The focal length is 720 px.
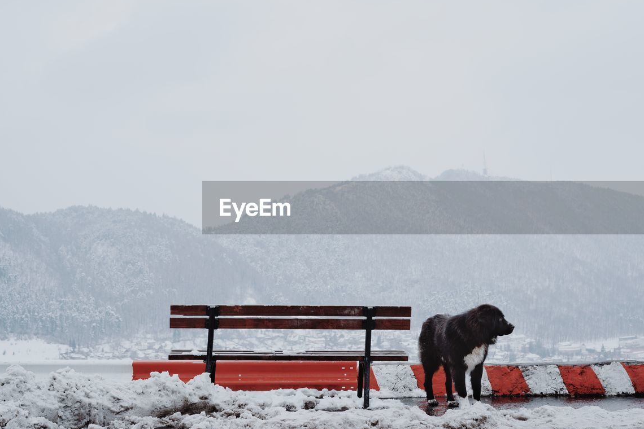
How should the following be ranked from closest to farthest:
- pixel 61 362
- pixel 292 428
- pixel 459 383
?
pixel 292 428
pixel 459 383
pixel 61 362

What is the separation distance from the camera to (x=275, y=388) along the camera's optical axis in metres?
8.97

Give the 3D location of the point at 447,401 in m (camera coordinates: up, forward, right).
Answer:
(-2.19, 8.47, 1.47)

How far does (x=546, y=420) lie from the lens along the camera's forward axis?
271 inches

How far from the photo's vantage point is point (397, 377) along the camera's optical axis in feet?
30.2

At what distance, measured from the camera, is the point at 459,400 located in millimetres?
8017

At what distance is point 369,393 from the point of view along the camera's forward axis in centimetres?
873

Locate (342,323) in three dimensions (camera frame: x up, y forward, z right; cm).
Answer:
(-125, 827, 23)

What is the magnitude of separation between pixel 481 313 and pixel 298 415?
8.48 ft

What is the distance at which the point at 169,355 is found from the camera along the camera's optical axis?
8177mm

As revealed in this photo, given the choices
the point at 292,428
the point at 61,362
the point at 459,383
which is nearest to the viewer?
the point at 292,428

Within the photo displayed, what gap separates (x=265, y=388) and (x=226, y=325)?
1.28 meters

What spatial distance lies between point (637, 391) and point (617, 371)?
33cm

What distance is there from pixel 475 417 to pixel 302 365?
9.65ft

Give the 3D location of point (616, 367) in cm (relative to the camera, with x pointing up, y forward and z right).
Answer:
(-200, 949, 383)

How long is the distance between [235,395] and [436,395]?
2.87m

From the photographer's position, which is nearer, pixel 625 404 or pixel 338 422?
pixel 338 422

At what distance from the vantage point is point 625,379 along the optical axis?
9364 mm

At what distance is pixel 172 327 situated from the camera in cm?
804

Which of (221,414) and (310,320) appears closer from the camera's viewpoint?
(221,414)

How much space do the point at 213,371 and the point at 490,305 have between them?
3.26m

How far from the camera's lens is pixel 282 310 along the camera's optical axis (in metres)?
8.23

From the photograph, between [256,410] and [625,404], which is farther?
[625,404]
